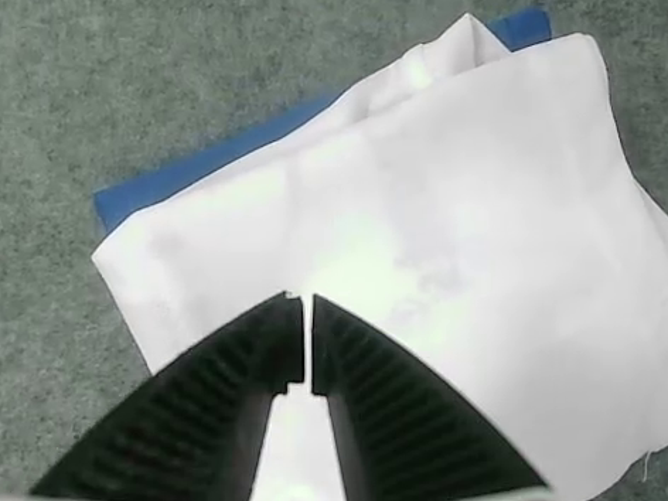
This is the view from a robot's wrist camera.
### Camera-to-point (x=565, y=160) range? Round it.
Point (x=565, y=160) sits 8in from the camera.

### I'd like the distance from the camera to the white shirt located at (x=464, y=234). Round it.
The z-distance from the camera to the white shirt located at (x=464, y=234) is 8in.

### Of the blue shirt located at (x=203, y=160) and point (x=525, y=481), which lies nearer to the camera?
Comparing the blue shirt located at (x=203, y=160) with point (x=525, y=481), the nearer to the camera is point (x=525, y=481).

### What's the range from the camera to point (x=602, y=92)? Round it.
The camera's distance to point (x=602, y=92) comes out to 8in.

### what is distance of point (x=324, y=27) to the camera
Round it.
The range from the camera to point (x=324, y=27) is 9in.

